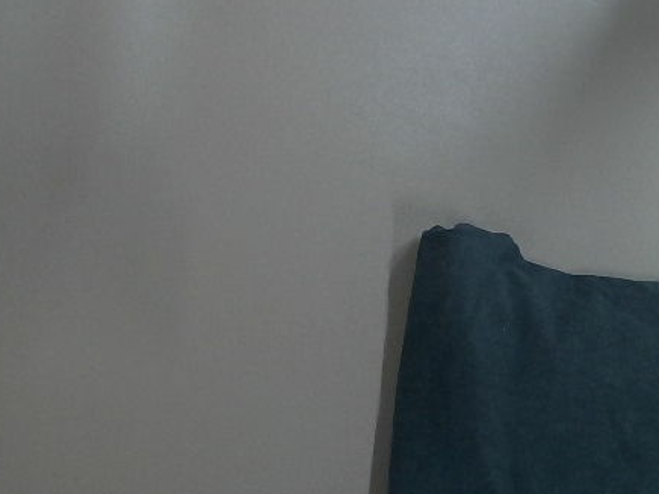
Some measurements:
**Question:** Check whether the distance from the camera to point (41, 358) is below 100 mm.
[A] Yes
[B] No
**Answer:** B

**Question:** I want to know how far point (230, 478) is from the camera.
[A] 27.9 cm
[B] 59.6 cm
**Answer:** A

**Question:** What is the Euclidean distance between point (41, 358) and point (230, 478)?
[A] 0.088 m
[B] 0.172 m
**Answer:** A

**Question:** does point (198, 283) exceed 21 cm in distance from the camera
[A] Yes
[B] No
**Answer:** A

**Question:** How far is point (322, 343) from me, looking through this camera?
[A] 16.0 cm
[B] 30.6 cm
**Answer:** B

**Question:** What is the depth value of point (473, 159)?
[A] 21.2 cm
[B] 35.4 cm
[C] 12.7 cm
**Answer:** B

